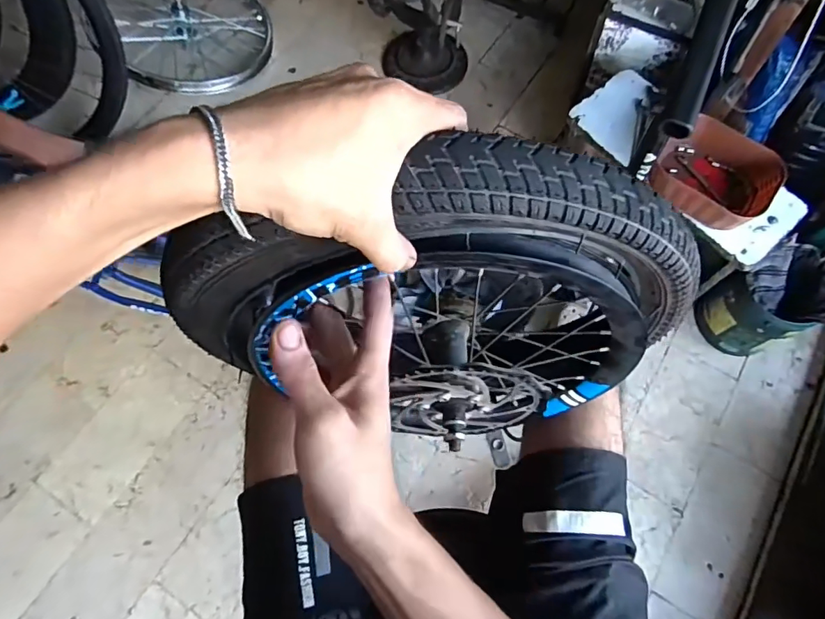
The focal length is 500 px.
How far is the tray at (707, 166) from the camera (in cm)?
90.0
